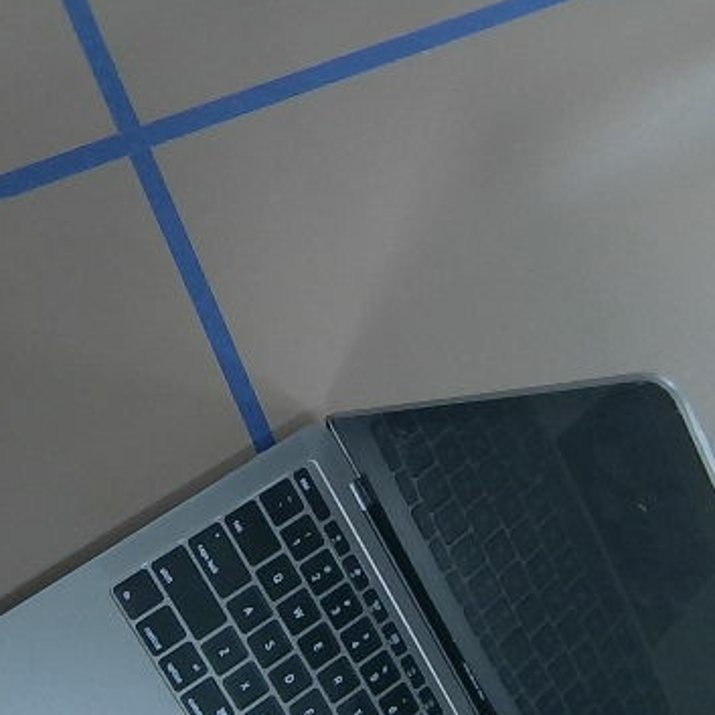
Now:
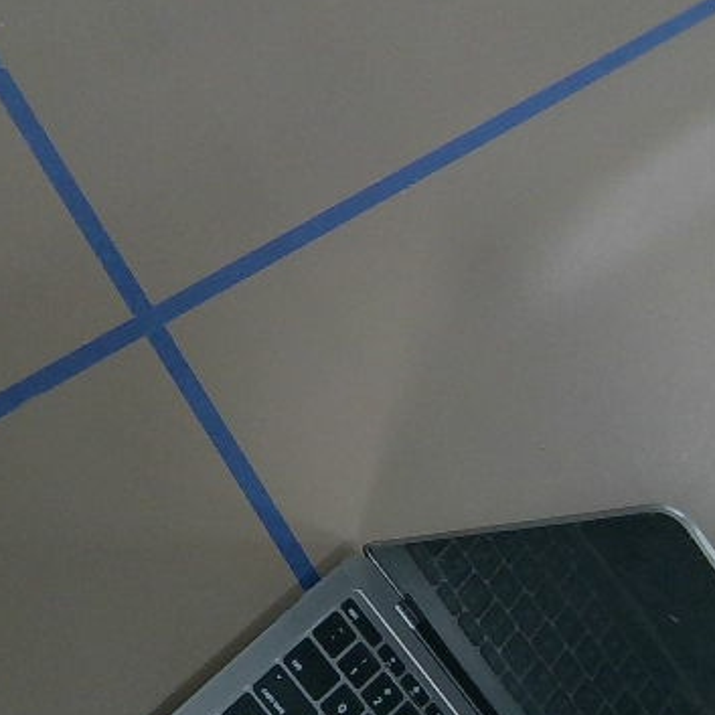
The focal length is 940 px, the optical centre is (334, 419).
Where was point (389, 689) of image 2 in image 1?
[330, 567]
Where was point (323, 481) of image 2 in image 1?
[294, 343]
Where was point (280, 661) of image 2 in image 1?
[221, 520]
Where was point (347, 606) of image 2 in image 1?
[299, 476]
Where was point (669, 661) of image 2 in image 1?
[626, 556]
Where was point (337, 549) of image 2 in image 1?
[298, 416]
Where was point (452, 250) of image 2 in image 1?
[468, 124]
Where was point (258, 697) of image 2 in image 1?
[192, 552]
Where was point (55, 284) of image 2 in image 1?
[38, 82]
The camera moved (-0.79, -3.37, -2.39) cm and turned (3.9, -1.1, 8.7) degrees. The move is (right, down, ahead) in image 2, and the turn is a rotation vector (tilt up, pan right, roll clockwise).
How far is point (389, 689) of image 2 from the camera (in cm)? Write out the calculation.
Match in image 1: (330, 567)
Lens distortion: small
Corrected for the turn = (330, 567) rotated by (-3.9, 1.1, -8.7) degrees = (376, 631)
Disparity in y = 631 - 689 = -58 px
Pixels from centre = 631 - 419 = 212 px
Depth = (focal length · move down - pixels from centre · move ahead) / disparity = (940 · (-3.37) - 212 · (-2.39)) / (-58) = (-3167.8 - (-506.68)) / (-58) = -2661.12 / (-58) = 45.9 cm
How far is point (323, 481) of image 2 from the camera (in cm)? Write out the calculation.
Match in image 1: (294, 343)
Lens distortion: small
Corrected for the turn = (294, 343) rotated by (-3.9, 1.1, -8.7) degrees = (306, 412)
Disparity in y = 412 - 481 = -69 px
Pixels from centre = 412 - 419 = -7 px
Depth = (focal length · move down - pixels from centre · move ahead) / disparity = (940 · (-3.37) - (-7) · (-2.39)) / (-69) = (-3167.8 - 16.73) / (-69) = -3184.53 / (-69) = 46.2 cm
